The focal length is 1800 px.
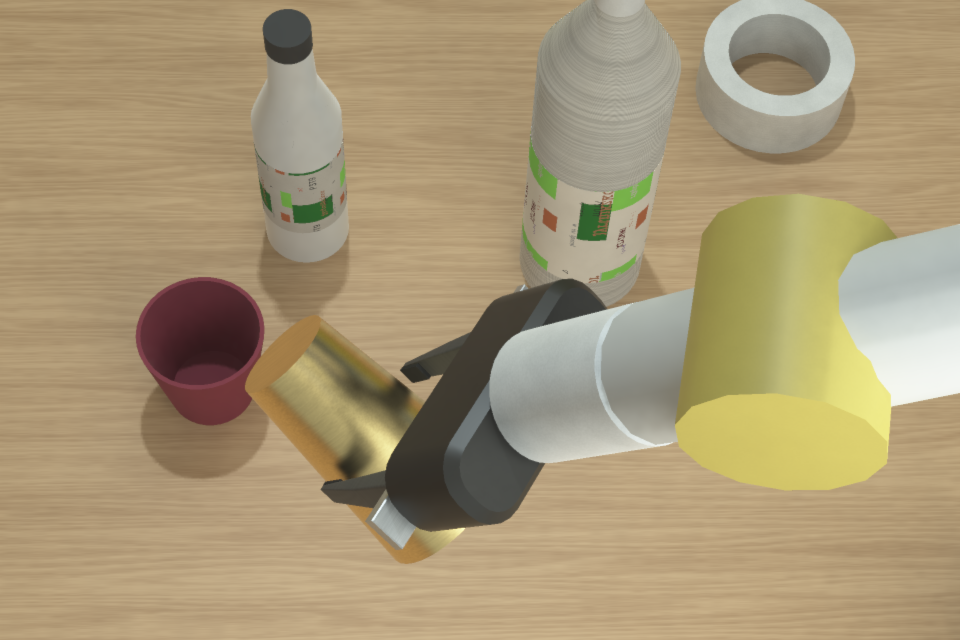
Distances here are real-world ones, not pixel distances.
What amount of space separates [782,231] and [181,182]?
2.611 feet

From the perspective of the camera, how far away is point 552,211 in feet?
3.89

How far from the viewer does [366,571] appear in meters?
1.18

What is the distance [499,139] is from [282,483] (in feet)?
1.05

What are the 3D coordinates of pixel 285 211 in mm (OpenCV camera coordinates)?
(-134, -75, 1240)

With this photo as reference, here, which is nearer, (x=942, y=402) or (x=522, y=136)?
(x=942, y=402)

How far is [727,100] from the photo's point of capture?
1324 mm

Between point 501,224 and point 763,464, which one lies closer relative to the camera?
point 763,464

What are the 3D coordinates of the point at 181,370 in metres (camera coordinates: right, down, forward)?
(-0.207, 0.035, 1.246)

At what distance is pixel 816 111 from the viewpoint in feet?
4.32

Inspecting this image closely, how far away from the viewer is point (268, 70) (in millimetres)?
1136

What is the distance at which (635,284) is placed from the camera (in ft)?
4.25

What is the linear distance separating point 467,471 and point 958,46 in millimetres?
845

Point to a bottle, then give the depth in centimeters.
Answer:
[299, 146], 117.2 centimeters

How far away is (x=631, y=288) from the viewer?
129.3 centimetres

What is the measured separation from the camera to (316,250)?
4.212 feet

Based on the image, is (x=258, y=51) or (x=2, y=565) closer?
(x=2, y=565)

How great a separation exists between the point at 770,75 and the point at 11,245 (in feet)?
1.92
